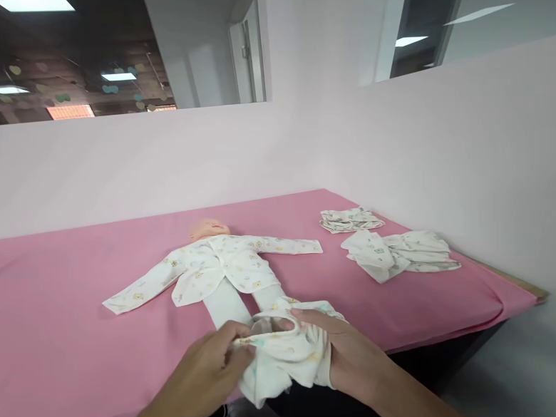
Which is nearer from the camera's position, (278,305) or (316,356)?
(316,356)

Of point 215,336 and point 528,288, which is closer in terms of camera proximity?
point 215,336

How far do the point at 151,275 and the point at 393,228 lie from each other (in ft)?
2.217

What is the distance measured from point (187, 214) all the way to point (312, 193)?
54.0cm

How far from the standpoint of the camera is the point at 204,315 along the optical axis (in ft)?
1.295

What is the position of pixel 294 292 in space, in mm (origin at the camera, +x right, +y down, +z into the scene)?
(31, 226, 460)

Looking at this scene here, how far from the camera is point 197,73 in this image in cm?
178.9

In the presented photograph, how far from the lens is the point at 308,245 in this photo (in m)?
0.607

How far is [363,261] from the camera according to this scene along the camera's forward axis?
549 mm

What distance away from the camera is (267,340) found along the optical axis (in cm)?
25.7

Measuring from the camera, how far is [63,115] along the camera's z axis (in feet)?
23.102

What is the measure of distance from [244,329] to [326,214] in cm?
53.7

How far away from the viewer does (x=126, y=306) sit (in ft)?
1.363

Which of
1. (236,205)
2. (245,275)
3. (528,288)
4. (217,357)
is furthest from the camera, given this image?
(236,205)

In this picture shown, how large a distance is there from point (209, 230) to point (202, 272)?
0.169 metres

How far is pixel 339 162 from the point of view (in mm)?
1039

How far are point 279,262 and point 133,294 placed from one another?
0.337 metres

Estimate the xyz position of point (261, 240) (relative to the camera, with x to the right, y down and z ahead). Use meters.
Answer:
(-0.044, 0.107, 0.561)

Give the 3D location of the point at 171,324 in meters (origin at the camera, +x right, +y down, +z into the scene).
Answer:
(-0.194, 0.283, 0.380)

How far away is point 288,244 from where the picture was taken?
0.585 metres

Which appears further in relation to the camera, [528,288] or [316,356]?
[528,288]

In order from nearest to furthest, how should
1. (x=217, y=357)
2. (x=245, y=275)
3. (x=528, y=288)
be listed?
(x=217, y=357) → (x=245, y=275) → (x=528, y=288)

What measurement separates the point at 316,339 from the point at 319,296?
196mm
